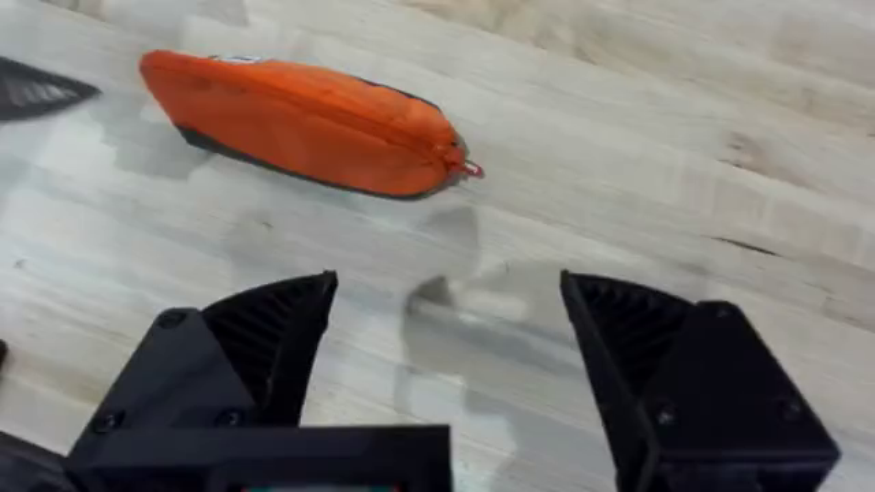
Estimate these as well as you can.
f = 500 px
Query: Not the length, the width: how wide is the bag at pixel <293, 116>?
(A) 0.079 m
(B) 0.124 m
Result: A
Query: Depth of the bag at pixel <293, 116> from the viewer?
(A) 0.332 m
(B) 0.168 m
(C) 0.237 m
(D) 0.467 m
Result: A
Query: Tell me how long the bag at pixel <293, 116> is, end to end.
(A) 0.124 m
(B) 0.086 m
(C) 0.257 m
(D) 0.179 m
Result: C
